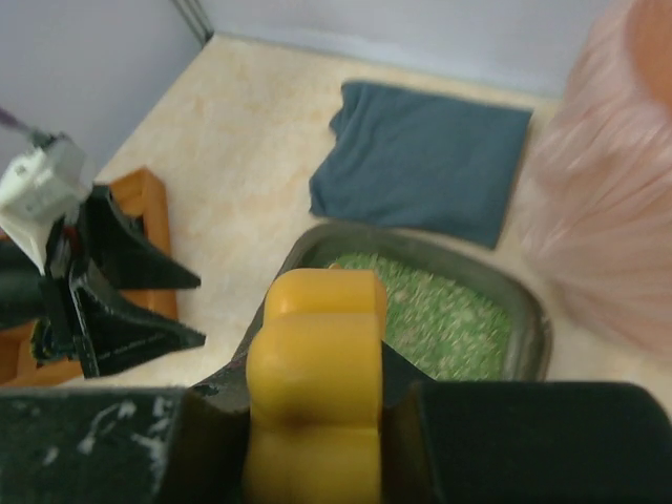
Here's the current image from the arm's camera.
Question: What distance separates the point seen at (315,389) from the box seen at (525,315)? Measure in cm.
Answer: 28.3 cm

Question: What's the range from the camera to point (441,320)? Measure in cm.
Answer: 41.0 cm

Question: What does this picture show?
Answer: A gripper with a yellow part in front is over a pale tabletop holding a dark-rimmed tray of chopped green material, a folded blue-grey cloth, an orange-brown box and a pinkish plastic bag, with another black gripper at the left.

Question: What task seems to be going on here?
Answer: Possibly two-armed handling or tidying of items on a table.

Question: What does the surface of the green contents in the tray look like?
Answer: It looks speckled and uneven, with small bits of lighter and darker green.

